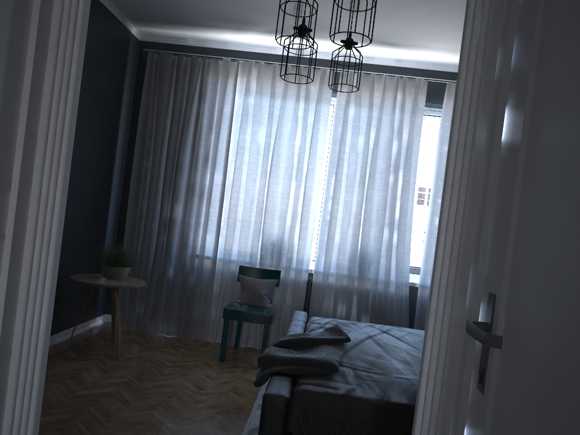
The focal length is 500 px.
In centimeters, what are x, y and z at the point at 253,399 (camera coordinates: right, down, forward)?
(-26, 122, 353)

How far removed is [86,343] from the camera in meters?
4.37

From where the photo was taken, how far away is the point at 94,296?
4907mm

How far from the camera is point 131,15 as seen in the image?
185 inches

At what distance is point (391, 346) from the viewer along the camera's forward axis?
9.54 feet

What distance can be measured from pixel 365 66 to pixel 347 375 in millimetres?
3575

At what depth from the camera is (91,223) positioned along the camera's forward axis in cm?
466

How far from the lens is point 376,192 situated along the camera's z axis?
190 inches

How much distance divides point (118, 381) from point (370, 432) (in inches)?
83.4

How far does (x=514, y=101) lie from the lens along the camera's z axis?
3.55ft

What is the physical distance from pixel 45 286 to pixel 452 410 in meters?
1.06

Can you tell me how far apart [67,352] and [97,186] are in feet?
4.98

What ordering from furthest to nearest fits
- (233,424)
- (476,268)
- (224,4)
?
(224,4), (233,424), (476,268)

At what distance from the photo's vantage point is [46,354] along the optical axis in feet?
4.35

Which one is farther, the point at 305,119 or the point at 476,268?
the point at 305,119

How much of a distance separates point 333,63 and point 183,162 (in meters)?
1.81

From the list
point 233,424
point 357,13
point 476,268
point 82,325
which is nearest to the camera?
point 476,268

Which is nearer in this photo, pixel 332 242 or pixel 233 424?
pixel 233 424

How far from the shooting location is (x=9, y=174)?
120cm

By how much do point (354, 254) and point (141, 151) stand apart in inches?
91.9

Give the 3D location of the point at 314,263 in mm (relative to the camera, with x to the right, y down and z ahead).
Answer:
(252, 394, 5264)

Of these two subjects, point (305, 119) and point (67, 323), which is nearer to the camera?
point (67, 323)

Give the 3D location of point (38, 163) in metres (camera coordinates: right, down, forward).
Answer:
(-0.63, -0.15, 1.26)
